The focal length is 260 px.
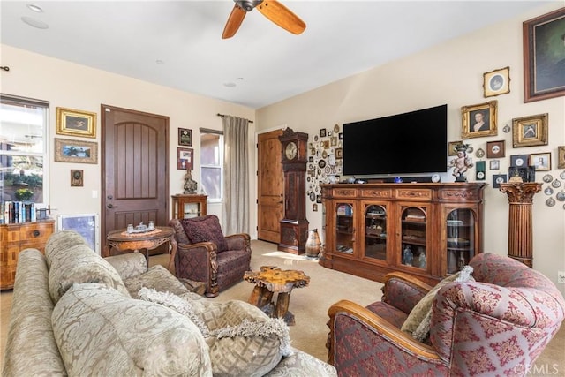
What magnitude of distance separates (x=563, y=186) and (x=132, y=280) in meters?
3.85

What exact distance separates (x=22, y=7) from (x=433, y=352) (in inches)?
166

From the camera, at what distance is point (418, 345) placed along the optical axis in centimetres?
110

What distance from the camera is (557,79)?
8.20 feet

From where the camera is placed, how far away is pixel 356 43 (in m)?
3.18

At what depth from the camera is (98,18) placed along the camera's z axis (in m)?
2.69

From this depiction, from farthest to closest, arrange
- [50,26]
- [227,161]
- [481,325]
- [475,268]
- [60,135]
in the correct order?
[227,161], [60,135], [50,26], [475,268], [481,325]

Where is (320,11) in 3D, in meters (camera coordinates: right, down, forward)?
(0.36, -1.72, 2.56)

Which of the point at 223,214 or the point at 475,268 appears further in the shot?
the point at 223,214

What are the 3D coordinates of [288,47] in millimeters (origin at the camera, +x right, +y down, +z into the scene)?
(70, -1732, 3238)

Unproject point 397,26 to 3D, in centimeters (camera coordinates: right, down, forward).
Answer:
(124, -174, 285)

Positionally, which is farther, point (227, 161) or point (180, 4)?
point (227, 161)

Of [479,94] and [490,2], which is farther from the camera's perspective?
[479,94]

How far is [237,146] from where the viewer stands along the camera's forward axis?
546 centimetres

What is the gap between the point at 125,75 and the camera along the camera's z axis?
4.12m

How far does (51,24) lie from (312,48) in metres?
2.86

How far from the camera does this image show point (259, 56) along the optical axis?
11.5 feet

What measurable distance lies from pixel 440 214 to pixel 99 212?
459 centimetres

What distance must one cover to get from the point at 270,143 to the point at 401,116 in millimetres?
2791

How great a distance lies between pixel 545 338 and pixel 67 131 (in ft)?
16.3

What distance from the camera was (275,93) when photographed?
493 centimetres

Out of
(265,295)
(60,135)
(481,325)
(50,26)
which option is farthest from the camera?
(60,135)

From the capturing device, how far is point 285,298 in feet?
7.30
